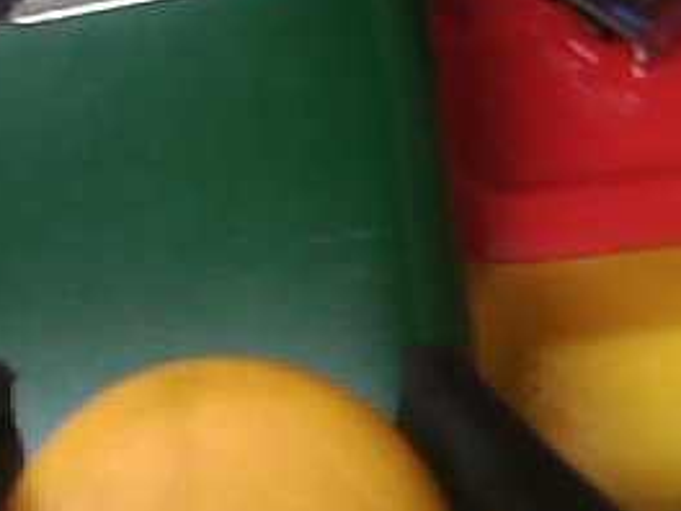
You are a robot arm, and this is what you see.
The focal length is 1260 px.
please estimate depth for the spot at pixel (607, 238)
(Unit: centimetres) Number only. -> 24.7
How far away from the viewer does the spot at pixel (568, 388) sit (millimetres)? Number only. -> 272
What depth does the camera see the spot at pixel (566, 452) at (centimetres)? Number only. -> 26.9
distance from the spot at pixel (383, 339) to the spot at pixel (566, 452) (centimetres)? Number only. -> 7.2
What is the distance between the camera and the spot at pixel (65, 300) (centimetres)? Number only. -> 22.4
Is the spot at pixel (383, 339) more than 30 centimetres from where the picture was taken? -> no
